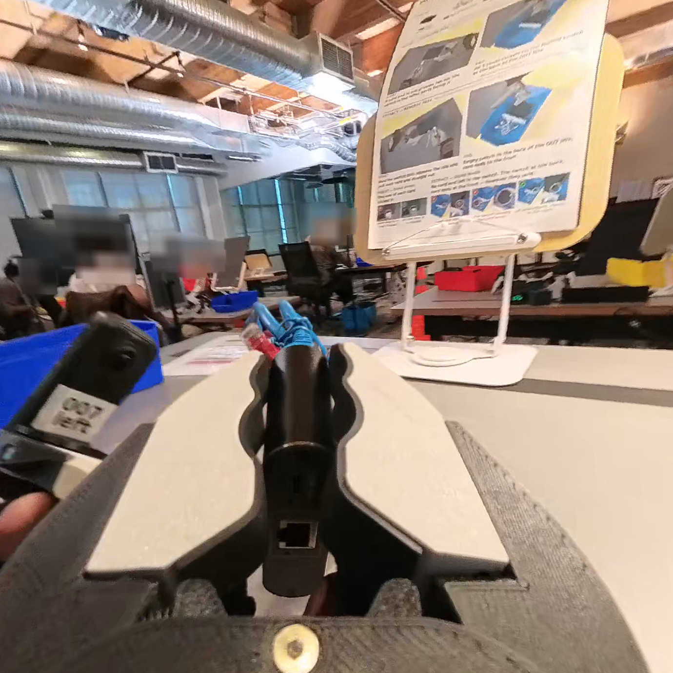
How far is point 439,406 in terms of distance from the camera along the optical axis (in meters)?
0.45

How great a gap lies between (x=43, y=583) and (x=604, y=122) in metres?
0.62

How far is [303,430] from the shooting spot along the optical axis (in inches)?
4.20

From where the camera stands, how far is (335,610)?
7.72 inches

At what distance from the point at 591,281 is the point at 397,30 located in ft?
16.39

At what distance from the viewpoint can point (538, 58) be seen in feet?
1.77

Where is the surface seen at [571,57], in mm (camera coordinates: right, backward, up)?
(264, -517, 310)

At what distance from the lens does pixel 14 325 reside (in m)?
3.52

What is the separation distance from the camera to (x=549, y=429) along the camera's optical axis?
37.6cm

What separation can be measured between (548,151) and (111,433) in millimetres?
634

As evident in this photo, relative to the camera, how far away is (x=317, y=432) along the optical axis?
0.353 feet

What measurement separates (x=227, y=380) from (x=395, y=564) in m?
0.06

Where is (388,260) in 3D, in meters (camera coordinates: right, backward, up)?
(0.078, -0.654, 0.112)

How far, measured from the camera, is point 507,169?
1.809 ft

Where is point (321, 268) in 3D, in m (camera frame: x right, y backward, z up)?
(-0.205, -4.371, 0.678)

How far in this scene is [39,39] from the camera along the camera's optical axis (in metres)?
4.00
